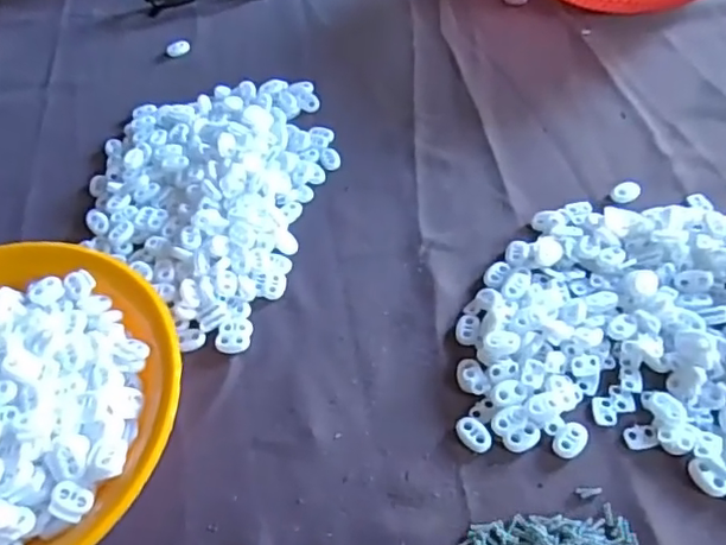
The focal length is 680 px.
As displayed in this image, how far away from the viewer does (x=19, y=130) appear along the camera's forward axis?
60.3cm

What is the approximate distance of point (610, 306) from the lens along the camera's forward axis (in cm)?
45.4

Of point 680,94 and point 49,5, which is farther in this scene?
point 49,5

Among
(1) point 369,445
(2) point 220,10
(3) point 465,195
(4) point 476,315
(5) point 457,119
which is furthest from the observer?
(2) point 220,10

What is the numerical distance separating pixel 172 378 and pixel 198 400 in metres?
0.04

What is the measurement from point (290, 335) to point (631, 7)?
0.46 m

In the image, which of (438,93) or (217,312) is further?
(438,93)

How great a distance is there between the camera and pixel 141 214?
1.707 ft

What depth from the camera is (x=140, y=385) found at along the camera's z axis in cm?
40.8

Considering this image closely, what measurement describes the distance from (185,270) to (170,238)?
3.7 cm

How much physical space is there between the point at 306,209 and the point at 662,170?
280 mm

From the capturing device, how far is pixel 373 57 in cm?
65.5

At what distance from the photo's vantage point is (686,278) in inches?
18.53

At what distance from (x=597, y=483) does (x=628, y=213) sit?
0.20 meters

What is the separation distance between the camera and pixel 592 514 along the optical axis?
38.1 cm

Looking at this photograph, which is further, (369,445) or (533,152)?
(533,152)

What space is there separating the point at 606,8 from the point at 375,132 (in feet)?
0.89

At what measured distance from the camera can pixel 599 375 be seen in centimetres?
43.4

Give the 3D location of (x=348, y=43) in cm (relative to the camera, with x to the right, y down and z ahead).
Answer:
(-1.7, -22.9, 67.3)

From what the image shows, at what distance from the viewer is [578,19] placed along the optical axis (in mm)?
684

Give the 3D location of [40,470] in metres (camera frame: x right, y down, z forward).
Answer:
(-0.177, 0.108, 0.361)

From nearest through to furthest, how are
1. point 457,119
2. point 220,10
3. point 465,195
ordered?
1. point 465,195
2. point 457,119
3. point 220,10

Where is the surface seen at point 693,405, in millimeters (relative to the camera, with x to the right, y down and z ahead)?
(193, 78, 418)
